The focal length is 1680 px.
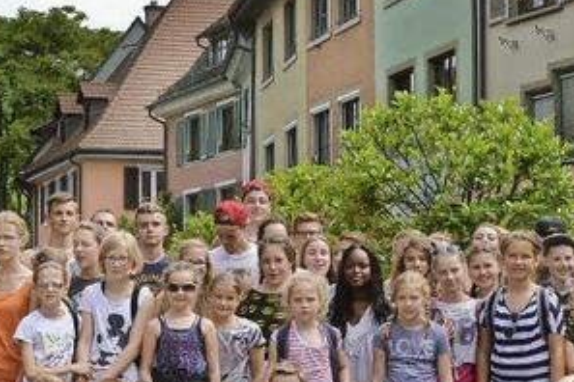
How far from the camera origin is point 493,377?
10322mm

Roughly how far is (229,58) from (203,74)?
359 centimetres

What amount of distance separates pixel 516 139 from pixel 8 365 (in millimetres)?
9010

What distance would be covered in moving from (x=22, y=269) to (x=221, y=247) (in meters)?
1.68

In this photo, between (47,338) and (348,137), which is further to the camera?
(348,137)

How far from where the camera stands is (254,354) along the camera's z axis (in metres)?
10.3

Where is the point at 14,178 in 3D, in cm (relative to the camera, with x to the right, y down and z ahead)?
(-1098, -51, 6733)

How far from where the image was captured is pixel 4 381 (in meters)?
10.2

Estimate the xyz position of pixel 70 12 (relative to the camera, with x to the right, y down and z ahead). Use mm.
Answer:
(-8514, -7039, 65951)

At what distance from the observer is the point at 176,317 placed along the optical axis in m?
10.2

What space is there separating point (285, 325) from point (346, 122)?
2221 cm

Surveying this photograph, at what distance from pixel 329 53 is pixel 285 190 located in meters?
10.9

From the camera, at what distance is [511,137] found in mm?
18112

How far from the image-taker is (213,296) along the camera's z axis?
1029 centimetres

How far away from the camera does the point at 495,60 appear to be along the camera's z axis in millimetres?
26404

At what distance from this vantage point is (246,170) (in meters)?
42.0

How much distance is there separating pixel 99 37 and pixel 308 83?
3399cm

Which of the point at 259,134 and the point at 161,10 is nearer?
the point at 259,134

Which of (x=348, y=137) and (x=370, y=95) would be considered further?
(x=370, y=95)

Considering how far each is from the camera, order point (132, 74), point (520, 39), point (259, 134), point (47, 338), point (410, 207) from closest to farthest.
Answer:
1. point (47, 338)
2. point (410, 207)
3. point (520, 39)
4. point (259, 134)
5. point (132, 74)

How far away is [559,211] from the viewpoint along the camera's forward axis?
59.3 feet

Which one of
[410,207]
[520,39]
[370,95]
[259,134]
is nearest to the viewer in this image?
[410,207]

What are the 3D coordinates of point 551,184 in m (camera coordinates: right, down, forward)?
(2.81, -0.07, 18.08)
